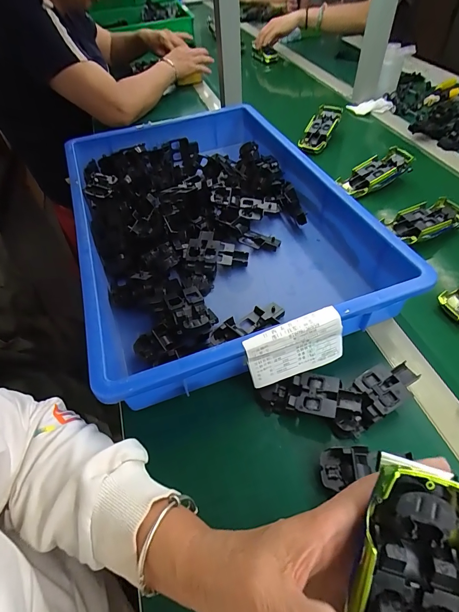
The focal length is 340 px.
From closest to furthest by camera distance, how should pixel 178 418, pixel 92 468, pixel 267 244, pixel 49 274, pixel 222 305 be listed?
pixel 92 468 → pixel 178 418 → pixel 222 305 → pixel 267 244 → pixel 49 274

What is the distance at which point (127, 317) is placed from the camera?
1.431ft

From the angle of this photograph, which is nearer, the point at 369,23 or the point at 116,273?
the point at 116,273

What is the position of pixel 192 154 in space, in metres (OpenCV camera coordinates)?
(-0.075, -0.310, 0.694)

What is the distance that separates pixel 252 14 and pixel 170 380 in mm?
2249

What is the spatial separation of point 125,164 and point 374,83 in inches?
26.27

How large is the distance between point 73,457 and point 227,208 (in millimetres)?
390

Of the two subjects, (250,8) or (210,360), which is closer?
(210,360)

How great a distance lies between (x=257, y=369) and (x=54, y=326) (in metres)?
1.003

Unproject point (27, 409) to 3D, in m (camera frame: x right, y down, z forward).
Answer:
(-0.172, 0.088, 0.288)

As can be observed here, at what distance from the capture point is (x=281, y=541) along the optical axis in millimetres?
183

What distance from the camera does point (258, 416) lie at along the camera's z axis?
1.160 ft

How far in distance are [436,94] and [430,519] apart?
1019 millimetres

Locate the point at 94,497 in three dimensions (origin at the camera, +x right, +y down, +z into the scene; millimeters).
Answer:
(-97, 138, 244)

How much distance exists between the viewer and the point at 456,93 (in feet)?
2.792

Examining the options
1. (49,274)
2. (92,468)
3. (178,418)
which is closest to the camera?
(92,468)

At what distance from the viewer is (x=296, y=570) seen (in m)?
0.170

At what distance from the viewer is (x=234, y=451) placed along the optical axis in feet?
1.107

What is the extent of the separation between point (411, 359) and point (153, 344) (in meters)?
0.292

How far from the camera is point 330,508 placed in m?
0.189

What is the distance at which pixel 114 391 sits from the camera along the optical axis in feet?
0.969

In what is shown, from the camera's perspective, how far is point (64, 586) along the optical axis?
28.5 centimetres

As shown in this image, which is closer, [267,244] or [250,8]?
[267,244]
